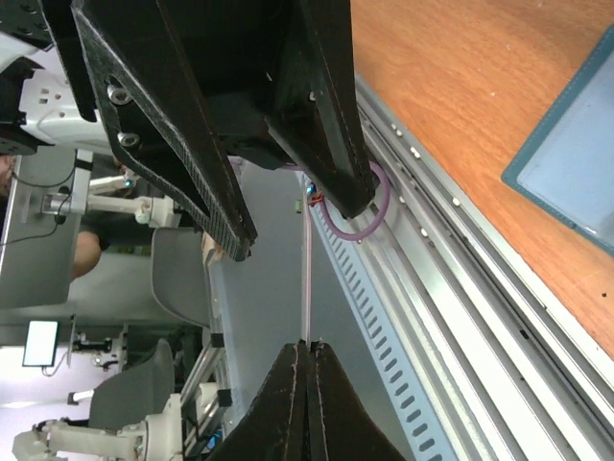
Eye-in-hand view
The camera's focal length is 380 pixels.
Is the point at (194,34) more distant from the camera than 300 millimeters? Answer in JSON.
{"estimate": false}
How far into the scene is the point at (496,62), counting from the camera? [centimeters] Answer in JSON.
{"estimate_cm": 27.8}
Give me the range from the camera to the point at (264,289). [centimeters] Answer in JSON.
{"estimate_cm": 60.0}
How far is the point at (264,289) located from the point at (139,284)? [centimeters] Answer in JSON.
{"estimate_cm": 289.7}
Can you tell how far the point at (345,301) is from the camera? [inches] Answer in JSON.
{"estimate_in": 15.7}
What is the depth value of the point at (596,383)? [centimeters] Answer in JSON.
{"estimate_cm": 20.3}
